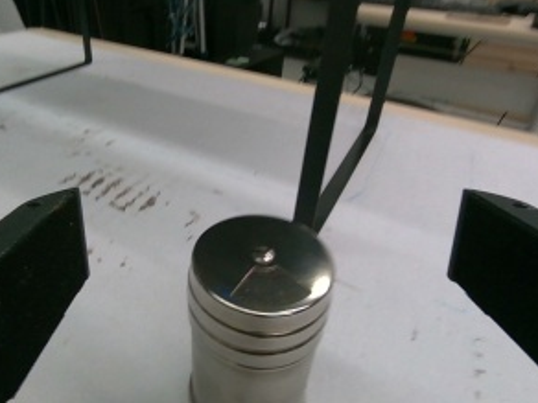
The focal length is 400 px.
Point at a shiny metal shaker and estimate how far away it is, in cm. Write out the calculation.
Location: (260, 269)
Edge pixels: (190, 310), (327, 310)
Span in the image = 327 − 190 = 137 px
Physical span ≈ 3.7 cm
Distance from the camera = focal length × physical span / span in the image = 400 × 3.7 / 137 = 10.8 cm
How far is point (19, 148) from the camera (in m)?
0.32
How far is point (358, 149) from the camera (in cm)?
34.2
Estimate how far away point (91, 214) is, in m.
0.25
